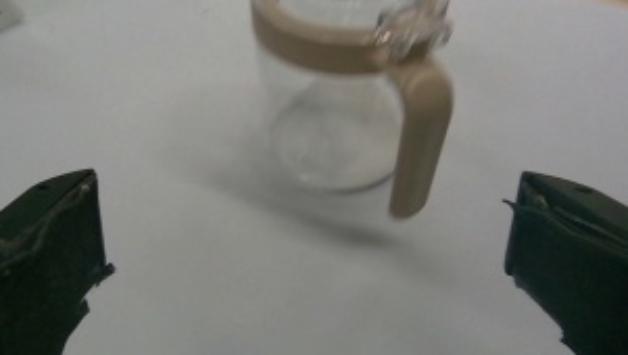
Q1. Say the depth of the surface at (170, 282). Report lengths in centimetres.
A1. 20.2 cm

Q2. From the camera's point of view, is the surface at (55, 120) or the surface at (228, 320) farther away?
A2. the surface at (55, 120)

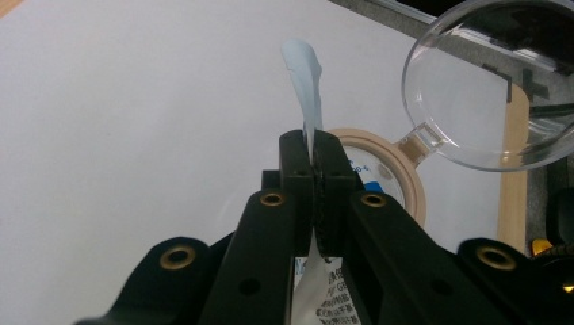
Q3. Say the depth of the surface at (53, 233). Report lengths in centimetres.
A3. 21.0 cm

Q4. From the camera's point of view, is the surface at (186, 304) or the surface at (96, 67) farther away?
A4. the surface at (96, 67)

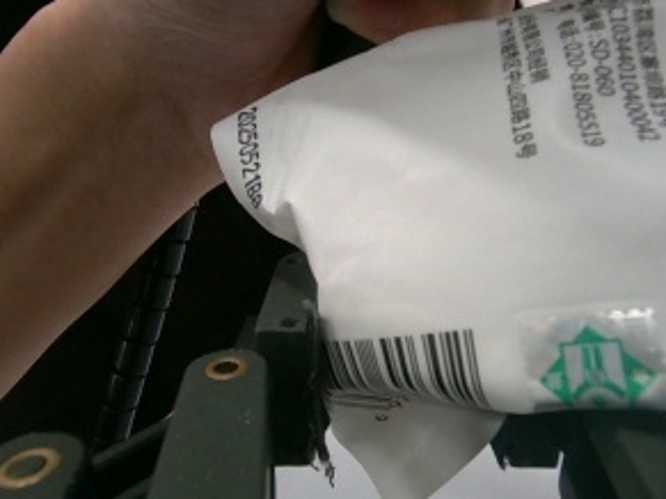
Q5. Say the depth of the surface at (42, 191). Report lengths in centimetres.
A5. 15.2 cm

